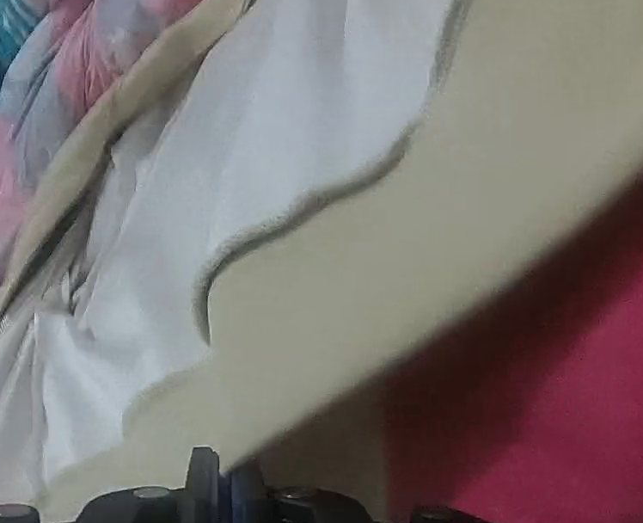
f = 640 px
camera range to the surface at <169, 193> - 44.6 cm
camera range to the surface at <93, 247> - 50.9 cm
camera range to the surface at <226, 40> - 50.2 cm
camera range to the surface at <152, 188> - 48.8 cm
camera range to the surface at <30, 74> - 86.2 cm
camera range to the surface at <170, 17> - 67.9 cm
